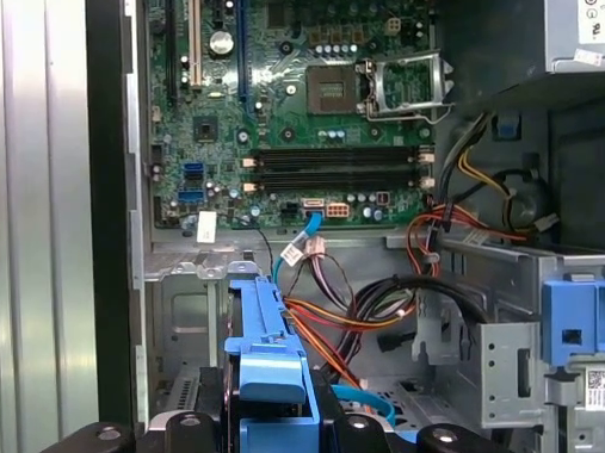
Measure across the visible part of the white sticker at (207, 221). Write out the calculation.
Physical span ~ 2.4 cm
Opposite edges: (207, 211), (207, 242)
Apparent span = 242 - 211 = 31 px
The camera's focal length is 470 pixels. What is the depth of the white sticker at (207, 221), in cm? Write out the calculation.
Depth = focal length * physical span / apparent span = 470 * 2.4 / 31 = 36.4 cm
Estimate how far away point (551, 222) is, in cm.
40.1
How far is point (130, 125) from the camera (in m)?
0.261
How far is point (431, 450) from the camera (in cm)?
10.3
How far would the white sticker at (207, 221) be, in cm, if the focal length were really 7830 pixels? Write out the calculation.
Depth = focal length * physical span / apparent span = 7830 * 2.4 / 31 = 606.2 cm
